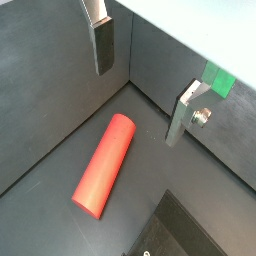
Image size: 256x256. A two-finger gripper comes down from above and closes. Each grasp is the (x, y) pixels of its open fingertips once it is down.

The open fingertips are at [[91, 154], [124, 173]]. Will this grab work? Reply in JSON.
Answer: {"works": true}

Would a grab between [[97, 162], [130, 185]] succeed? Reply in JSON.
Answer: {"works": false, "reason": "finger_hits_object"}

